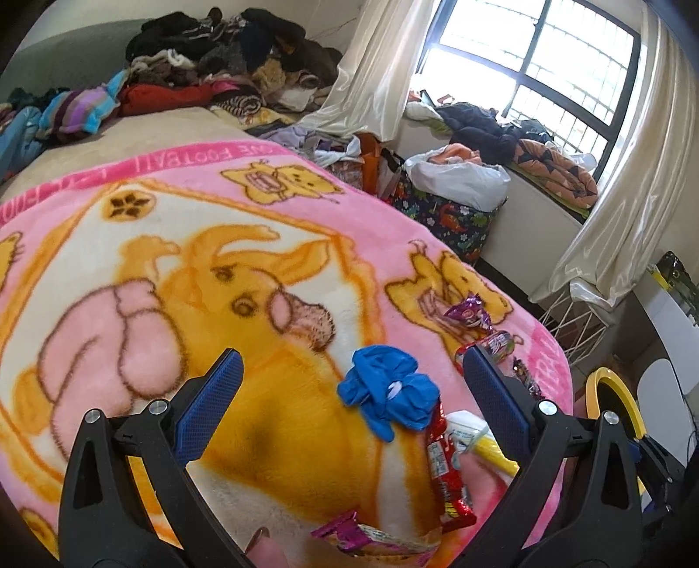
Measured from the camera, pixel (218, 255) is 10.4 inches away.
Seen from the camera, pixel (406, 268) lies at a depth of 13.1 inches.
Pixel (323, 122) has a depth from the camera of 54.0 inches.
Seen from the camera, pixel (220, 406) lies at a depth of 3.3 inches.
